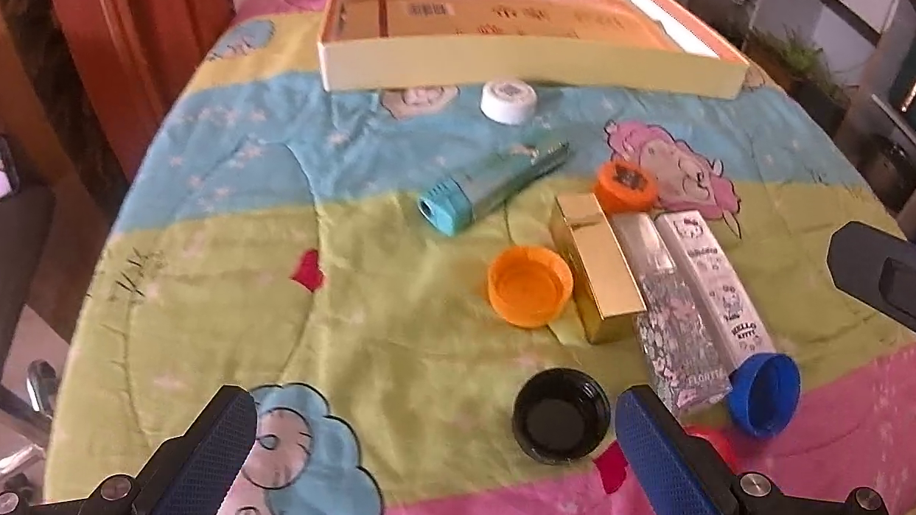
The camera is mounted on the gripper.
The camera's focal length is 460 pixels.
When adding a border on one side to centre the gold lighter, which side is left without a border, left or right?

left

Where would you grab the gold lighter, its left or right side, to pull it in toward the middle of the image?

left

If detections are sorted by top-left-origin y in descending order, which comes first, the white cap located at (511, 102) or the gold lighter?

the gold lighter

